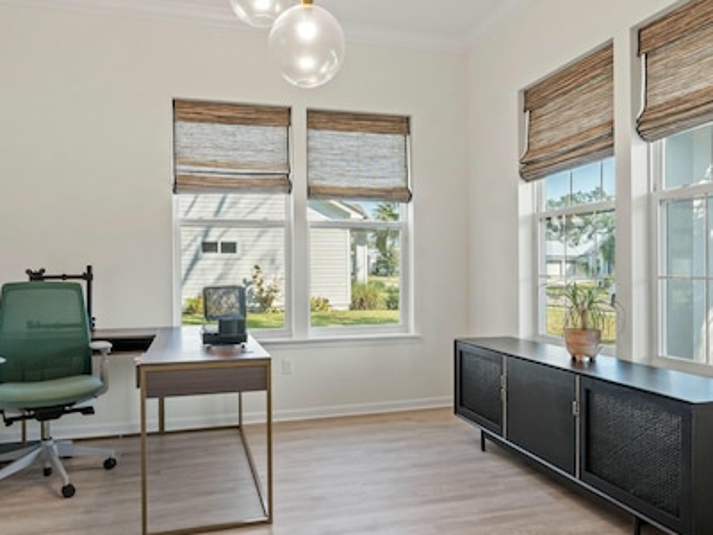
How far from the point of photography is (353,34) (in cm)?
428

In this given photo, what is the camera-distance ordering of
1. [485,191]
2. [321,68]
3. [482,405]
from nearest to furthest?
1. [321,68]
2. [482,405]
3. [485,191]

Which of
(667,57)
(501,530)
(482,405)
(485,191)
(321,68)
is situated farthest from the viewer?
(485,191)

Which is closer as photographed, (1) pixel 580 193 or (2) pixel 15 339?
(2) pixel 15 339

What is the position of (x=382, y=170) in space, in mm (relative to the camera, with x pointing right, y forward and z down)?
(211, 4438, -812)

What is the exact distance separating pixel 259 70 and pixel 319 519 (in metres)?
3.23

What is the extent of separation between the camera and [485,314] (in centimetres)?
439

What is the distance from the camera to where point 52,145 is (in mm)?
3658

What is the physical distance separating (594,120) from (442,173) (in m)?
1.45

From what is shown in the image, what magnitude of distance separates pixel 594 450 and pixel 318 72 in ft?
6.93

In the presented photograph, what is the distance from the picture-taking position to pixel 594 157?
329cm

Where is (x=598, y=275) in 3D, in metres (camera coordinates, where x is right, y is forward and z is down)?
(1.53, 3.41, 0.05)

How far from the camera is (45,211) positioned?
3.63 m

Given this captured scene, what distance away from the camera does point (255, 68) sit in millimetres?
4089

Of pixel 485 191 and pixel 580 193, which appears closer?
pixel 580 193

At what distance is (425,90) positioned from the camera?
14.9 feet

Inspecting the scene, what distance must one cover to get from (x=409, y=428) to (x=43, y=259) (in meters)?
2.89

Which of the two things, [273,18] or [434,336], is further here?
[434,336]

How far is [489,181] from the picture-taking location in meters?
4.34

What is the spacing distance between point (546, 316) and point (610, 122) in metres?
1.42

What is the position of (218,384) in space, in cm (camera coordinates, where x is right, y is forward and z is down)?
(-63, 238, 54)

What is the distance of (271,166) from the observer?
4.15 metres

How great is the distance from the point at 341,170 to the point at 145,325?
195 cm
